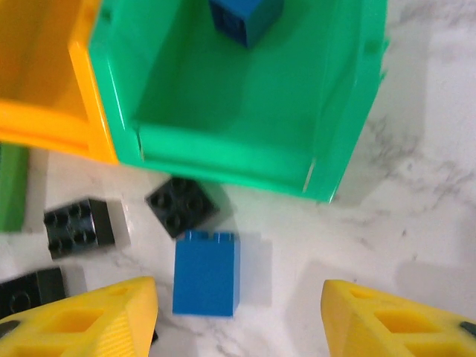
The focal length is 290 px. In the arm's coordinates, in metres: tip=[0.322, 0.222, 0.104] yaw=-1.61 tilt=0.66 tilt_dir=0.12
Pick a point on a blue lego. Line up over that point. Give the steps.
Blue lego: pixel (207, 262)
Where the gripper would land: (258, 271)
Error right in the image ≈ -0.024 m
Error up in the image ≈ 0.006 m
Image right, in the arm's axes = (cos(yaw), sin(yaw)) = (cos(-1.61), sin(-1.61)) = (-0.039, -0.999)
Image up, in the arm's axes = (-sin(yaw), cos(yaw)) = (0.999, -0.039)
Move = error right × image right + error up × image up = -0.024 × (-0.039, -0.999) + 0.006 × (0.999, -0.039) = (0.007, 0.024) m
Goal = tip + move = (0.322, 0.222) + (0.007, 0.024) = (0.329, 0.246) m
Length of the move = √(0.007² + 0.024²) = 0.025 m
Lined up before the move (within 0.02 m)? 0.025 ≥ 0.02, so no
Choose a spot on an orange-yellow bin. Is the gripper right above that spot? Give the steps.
Orange-yellow bin: pixel (52, 111)
Where the gripper would land: (258, 271)
Error right in the image ≈ -0.110 m
Error up in the image ≈ 0.087 m
Image right, in the arm's axes = (cos(yaw), sin(yaw)) = (cos(-1.61), sin(-1.61)) = (-0.039, -0.999)
Image up, in the arm's axes = (-sin(yaw), cos(yaw)) = (0.999, -0.039)
Move = error right × image right + error up × image up = -0.110 × (-0.039, -0.999) + 0.087 × (0.999, -0.039) = (0.091, 0.106) m
Goal = tip + move = (0.322, 0.222) + (0.091, 0.106) = (0.413, 0.328) m
Length of the move = √(0.091² + 0.106²) = 0.140 m
Lined up (within 0.02 m)? 0.140 ≥ 0.02, so no
